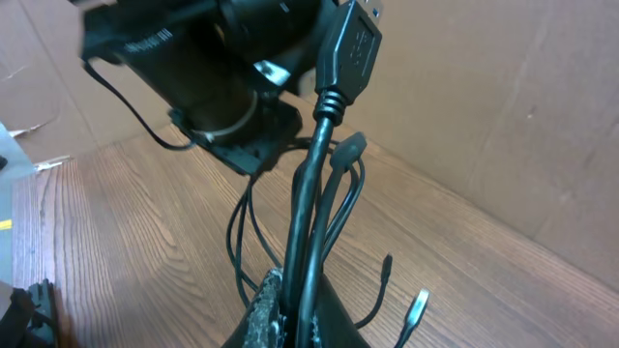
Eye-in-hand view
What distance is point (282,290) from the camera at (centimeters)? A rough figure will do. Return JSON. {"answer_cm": 8}
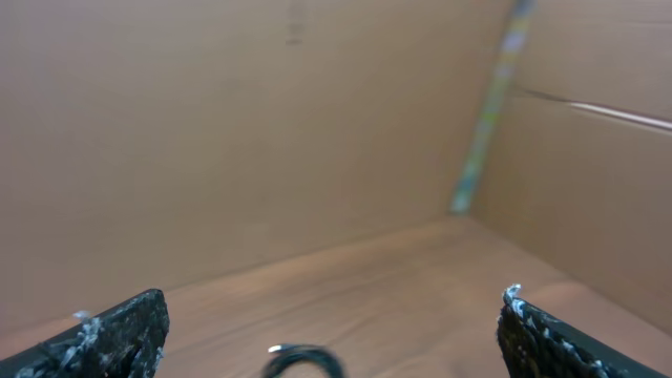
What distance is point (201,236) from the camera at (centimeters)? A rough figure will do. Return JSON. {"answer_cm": 73}
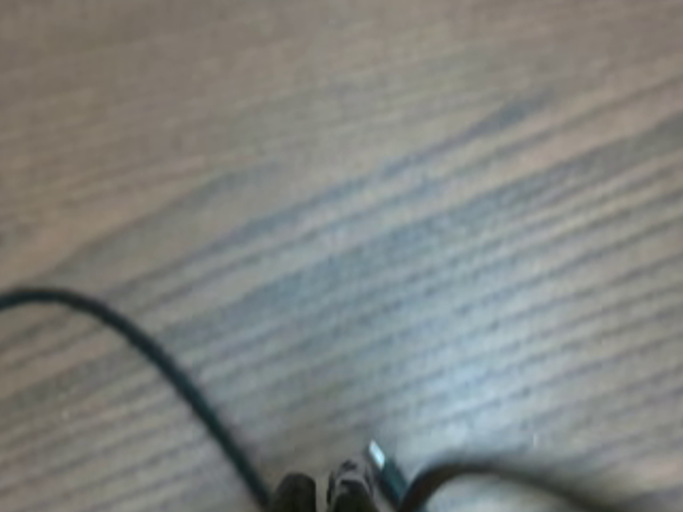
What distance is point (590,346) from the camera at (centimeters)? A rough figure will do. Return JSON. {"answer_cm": 21}
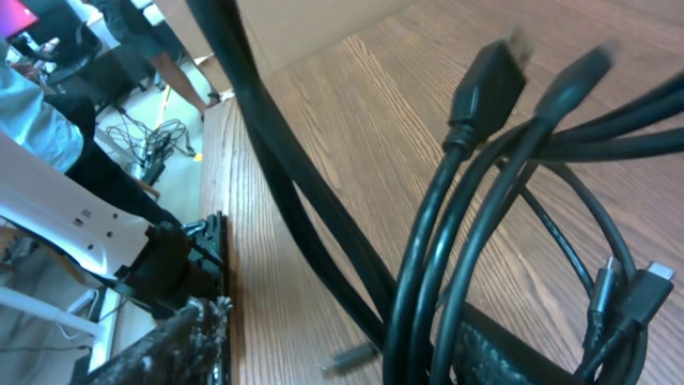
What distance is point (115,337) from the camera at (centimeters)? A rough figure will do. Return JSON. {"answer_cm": 167}
